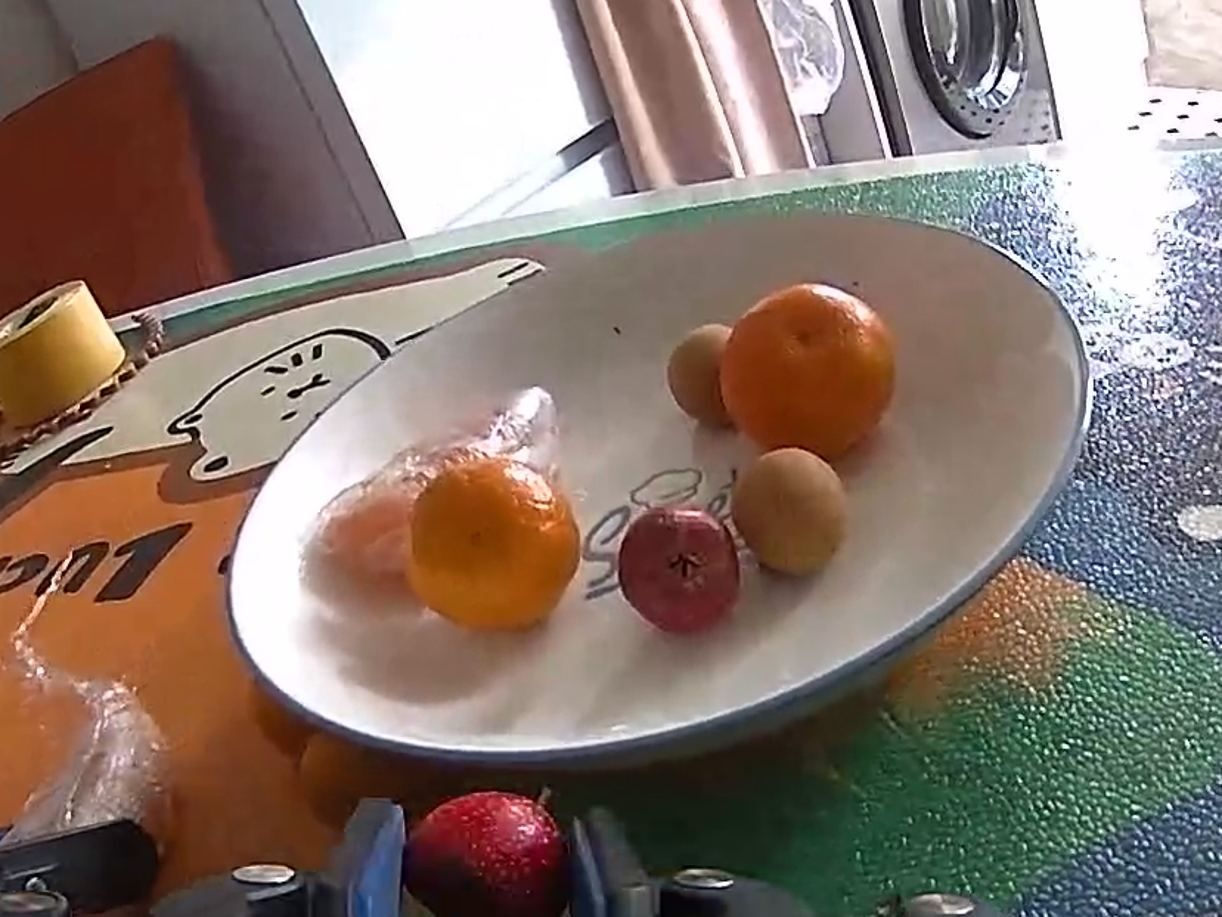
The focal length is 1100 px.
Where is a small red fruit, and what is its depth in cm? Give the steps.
Pixel: (679, 567)
Endpoints: (678, 507), (678, 634)
Apparent span = 634 - 507 = 127 px
Actual span ≈ 2.6 cm
Distance = focal length · actual span / apparent span = 1100 · 2.6 / 127 = 22.5 cm
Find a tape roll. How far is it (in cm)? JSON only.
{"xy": [56, 347], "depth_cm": 55.3}
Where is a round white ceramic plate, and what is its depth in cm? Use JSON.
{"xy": [974, 448], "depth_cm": 22.2}
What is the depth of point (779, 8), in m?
1.295
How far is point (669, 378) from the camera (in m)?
0.291
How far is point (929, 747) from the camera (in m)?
0.192
